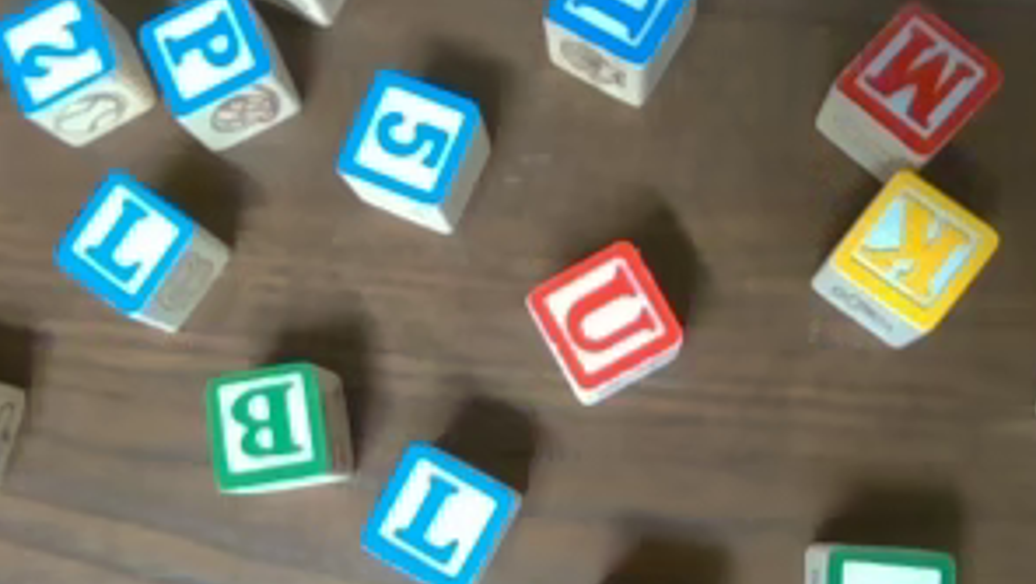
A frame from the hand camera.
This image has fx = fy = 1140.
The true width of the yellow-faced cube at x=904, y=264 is three centimetres.
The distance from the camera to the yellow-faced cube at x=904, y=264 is twenty-eight centimetres.
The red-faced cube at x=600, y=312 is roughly three centimetres across.
